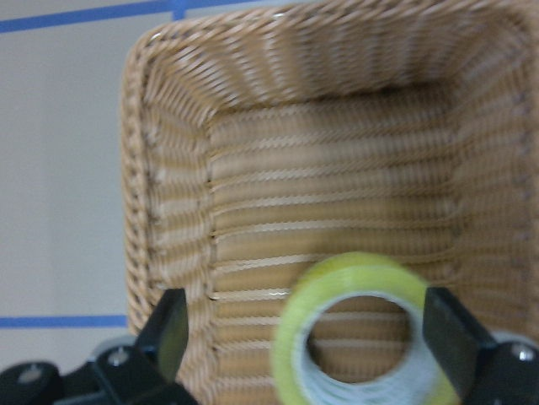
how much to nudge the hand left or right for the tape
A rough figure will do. 1 inch to the right.
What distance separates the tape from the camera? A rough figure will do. 9 inches.
